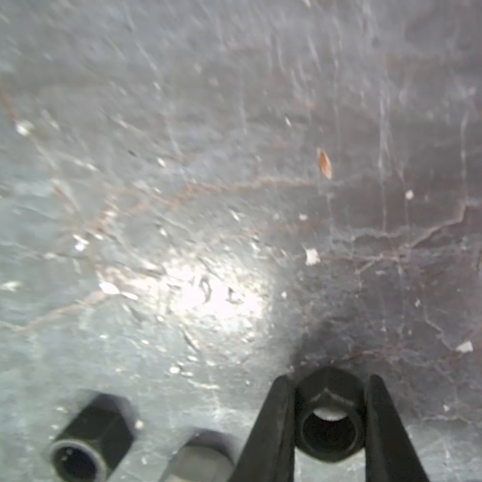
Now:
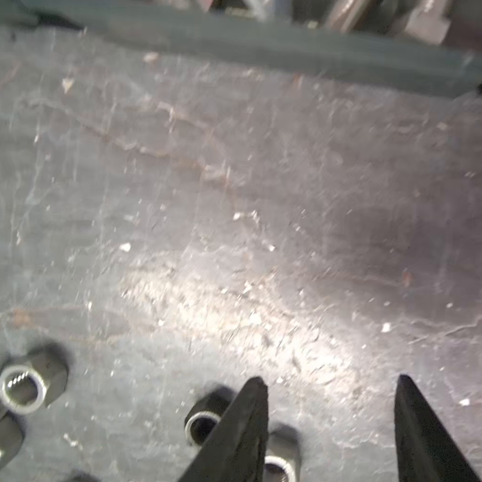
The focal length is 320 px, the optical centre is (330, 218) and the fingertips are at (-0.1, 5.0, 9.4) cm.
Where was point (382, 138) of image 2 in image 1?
out of view
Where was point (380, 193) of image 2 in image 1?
[240, 17]
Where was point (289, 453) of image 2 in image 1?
[215, 468]
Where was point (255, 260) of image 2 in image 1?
[76, 195]
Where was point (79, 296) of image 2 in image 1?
out of view
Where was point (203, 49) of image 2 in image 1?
out of view
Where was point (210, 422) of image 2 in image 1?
[78, 451]
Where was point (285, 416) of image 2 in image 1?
[197, 417]
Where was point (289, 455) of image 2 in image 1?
[215, 471]
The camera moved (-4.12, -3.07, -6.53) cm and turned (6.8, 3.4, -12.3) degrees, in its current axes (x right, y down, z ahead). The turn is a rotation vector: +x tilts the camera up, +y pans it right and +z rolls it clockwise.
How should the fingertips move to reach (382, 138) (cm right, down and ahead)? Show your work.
Same point in image 1: out of view, so can't triangulate
Depth ≈ 14.7 cm
Right of the camera ≈ 2.4 cm
Down from the camera ≈ -3.4 cm
Offset = (right, down, depth) - fingertips = (2.4, -3.4, 14.7) - (-0.1, 5.0, 9.4) = (2.5, -8.4, 5.3) cm
Between the fingers? no
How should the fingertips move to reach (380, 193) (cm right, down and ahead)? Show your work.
Same point in image 1: (240, 17)
Lens distortion: small
Without the rotation = (240, 17) rotated by (-6.8, -3.4, 12.3) degrees = (265, 49)
Parallax in y = 49 - 193 = -144 px
Pixels from centre = 49 - 218 = -169 px
Depth = (focal length · move down - pixels from centre · move ahead) / parallax = (320 · (-3.07) - (-169) · (-6.53)) / (-144) = (-982.4 - 1103.57) / (-144) = -2085.97 / (-144) = 14.5 cm
Right of the camera = (x - centre x) · depth / focal length = (380 - 330) · 14.5 / 320 = 2.3 cm
Down from the camera = (y - centre y) · depth / focal length = (193 - 218) · 14.5 / 320 = -1.1 cm
Offset = (right, down, depth) - fingertips = (2.3, -1.1, 14.5) - (-0.1, 5.0, 9.4) = (2.4, -6.1, 5.1) cm
Between the fingers? no
